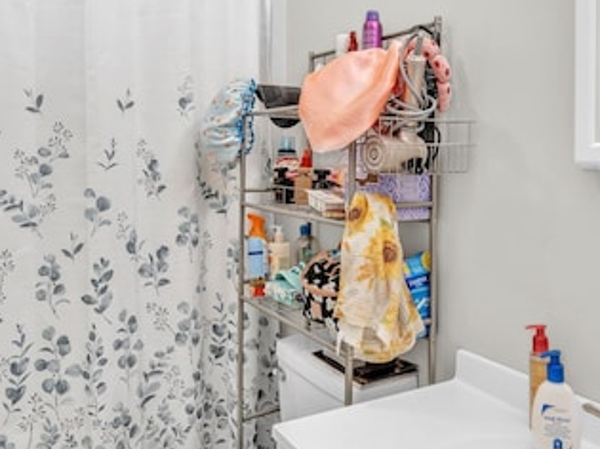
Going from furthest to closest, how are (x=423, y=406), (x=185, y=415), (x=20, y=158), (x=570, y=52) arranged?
(x=185, y=415), (x=20, y=158), (x=423, y=406), (x=570, y=52)

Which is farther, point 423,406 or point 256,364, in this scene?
point 256,364

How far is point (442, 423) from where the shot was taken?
1.08 metres

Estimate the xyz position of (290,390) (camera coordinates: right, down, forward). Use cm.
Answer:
(-2, 45, 157)

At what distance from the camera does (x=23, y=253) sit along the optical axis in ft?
5.17

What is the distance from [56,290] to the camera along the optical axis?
1.63 metres

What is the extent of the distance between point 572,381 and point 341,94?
70 cm

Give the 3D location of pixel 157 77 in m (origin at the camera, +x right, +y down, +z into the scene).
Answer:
(-0.44, -0.46, 1.68)

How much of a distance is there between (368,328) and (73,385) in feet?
3.25

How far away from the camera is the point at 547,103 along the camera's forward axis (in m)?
1.01

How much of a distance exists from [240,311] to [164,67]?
31.3 inches

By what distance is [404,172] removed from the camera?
1.19 metres

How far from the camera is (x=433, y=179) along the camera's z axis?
1269mm

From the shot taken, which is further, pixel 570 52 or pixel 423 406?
pixel 423 406

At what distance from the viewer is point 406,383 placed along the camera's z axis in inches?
52.9

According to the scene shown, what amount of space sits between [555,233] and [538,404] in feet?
0.99

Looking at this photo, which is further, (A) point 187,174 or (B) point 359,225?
(A) point 187,174

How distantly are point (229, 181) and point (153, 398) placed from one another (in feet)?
2.34

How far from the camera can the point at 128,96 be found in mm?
1641

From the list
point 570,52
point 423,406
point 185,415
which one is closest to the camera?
point 570,52

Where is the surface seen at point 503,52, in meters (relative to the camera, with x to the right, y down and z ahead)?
(0.42, -0.35, 1.09)

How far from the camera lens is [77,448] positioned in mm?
1706

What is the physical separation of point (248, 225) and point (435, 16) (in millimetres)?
916
